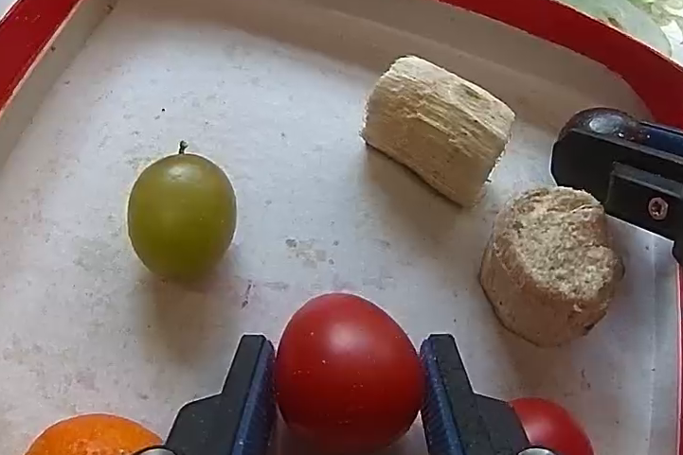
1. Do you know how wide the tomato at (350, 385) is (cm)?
3.0
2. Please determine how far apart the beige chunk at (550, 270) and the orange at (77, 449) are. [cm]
10.4
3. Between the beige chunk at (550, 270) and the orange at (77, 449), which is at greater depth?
beige chunk
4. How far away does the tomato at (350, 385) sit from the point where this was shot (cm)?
10.2
